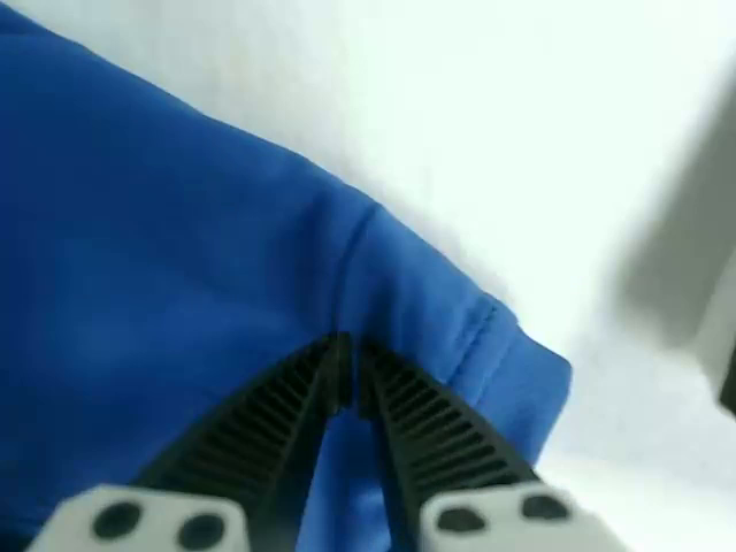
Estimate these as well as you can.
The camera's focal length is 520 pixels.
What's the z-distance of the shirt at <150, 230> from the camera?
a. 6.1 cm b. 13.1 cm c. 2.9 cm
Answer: b
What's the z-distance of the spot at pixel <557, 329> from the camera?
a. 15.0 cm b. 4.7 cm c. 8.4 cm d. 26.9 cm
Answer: a
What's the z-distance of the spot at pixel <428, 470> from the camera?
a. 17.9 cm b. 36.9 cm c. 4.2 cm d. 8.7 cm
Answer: d
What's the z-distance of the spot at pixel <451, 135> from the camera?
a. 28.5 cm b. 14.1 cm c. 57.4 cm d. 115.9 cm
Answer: b
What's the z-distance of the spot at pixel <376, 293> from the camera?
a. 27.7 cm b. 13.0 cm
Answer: b
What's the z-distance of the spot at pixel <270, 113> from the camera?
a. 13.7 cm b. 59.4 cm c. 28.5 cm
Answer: a
